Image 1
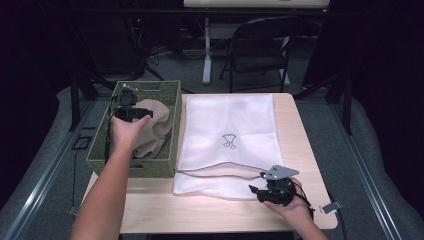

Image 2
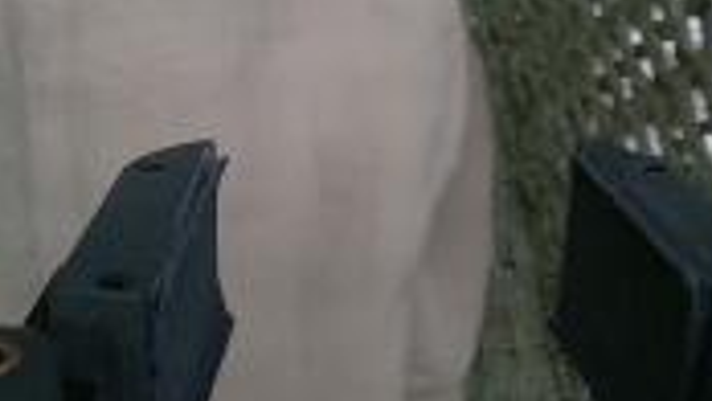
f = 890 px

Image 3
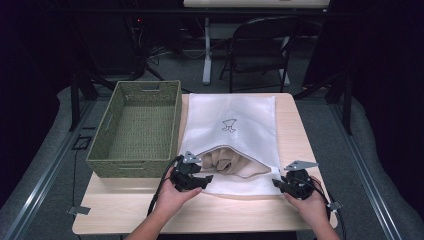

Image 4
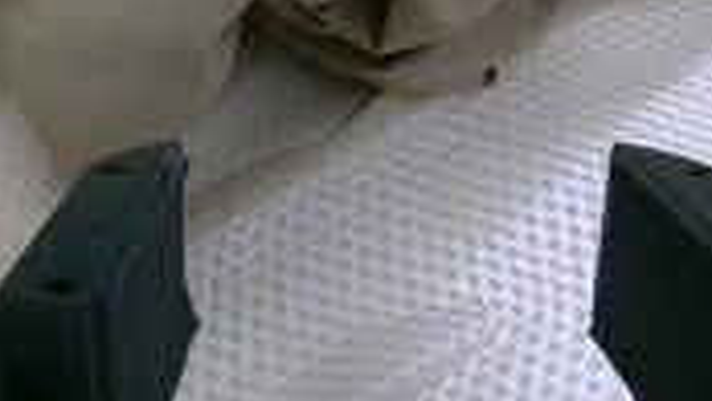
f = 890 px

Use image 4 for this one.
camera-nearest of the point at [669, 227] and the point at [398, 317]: the point at [669, 227]
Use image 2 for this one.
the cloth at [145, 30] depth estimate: 173 mm
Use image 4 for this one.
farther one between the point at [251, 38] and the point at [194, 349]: the point at [251, 38]
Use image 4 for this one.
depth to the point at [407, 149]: 177 mm
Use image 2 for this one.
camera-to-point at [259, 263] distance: 162 mm
